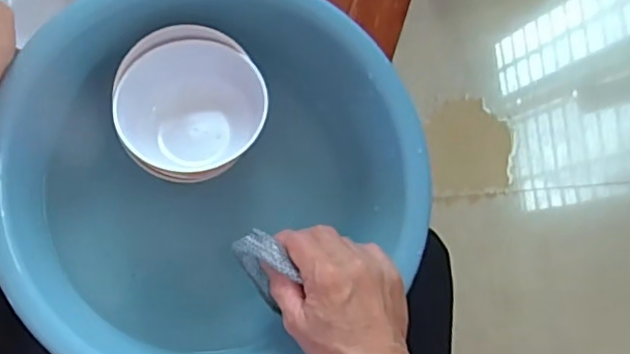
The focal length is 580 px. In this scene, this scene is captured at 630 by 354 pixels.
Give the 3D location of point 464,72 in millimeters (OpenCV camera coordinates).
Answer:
(253, -181, 1116)

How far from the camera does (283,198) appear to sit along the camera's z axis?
20.40 inches

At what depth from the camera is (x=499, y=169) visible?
1.14 metres

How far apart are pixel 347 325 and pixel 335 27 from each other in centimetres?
22.3

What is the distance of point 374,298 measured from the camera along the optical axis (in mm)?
400

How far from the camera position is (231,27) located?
46.7cm

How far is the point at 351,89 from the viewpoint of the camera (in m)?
0.47

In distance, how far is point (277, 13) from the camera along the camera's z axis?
46.2 cm

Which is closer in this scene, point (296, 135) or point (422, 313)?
point (296, 135)

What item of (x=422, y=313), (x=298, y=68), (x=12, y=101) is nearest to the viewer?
(x=12, y=101)

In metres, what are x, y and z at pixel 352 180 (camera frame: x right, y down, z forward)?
(0.028, 0.004, 0.494)

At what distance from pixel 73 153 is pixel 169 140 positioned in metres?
0.08

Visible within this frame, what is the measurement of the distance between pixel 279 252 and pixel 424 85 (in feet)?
2.51

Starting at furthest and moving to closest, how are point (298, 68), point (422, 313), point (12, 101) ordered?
1. point (422, 313)
2. point (298, 68)
3. point (12, 101)

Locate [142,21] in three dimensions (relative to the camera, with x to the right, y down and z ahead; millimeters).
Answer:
(-134, -121, 442)

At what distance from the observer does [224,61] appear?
18.76 inches

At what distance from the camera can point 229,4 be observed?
456mm

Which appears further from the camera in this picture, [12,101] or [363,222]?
[363,222]

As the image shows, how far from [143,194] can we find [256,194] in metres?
0.10

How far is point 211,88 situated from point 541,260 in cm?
75.5

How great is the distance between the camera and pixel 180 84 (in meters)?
0.47

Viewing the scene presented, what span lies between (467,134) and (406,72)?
157 mm
